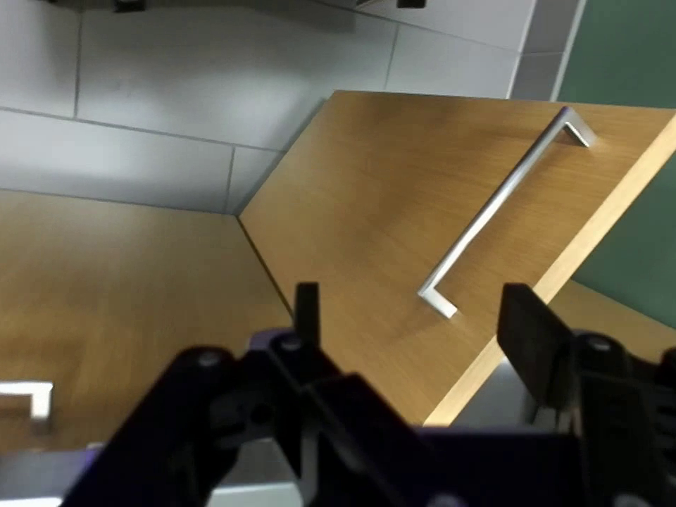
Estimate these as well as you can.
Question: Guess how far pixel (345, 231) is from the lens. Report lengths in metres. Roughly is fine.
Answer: Around 0.59 metres.

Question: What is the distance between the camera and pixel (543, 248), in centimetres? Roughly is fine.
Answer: I'd say 36 centimetres.

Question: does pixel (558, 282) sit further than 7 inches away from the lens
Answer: yes

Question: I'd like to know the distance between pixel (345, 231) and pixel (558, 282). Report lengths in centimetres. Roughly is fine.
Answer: Somewhere around 28 centimetres.

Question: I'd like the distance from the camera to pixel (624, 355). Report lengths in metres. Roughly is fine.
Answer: I'd say 0.12 metres.

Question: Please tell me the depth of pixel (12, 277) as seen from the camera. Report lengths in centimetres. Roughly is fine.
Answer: Roughly 51 centimetres from the viewpoint.

